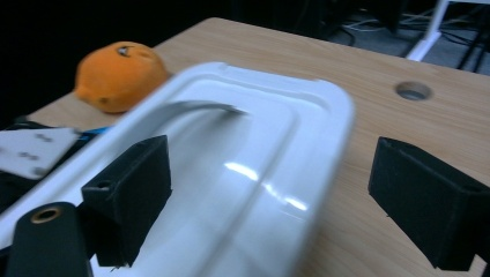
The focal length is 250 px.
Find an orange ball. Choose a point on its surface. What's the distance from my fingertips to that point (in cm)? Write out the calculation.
Where the fingertips would meet: pixel (264, 152), depth ≈ 11.2 cm
Orange ball: pixel (121, 72), depth ≈ 39.3 cm
Forward = object depth − fingertip depth = 39.3 − 11.2 = 28.1 cm
Right of the fingertips ≈ -20.2 cm
Down from the fingertips ≈ -11.1 cm
Distance = √(forward² + right² + down²) = √(28.1² + (-20.2)² + (-11.1)²) = 36.3 cm
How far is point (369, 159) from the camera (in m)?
0.301
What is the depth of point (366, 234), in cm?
24.2
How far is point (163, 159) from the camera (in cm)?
8.7
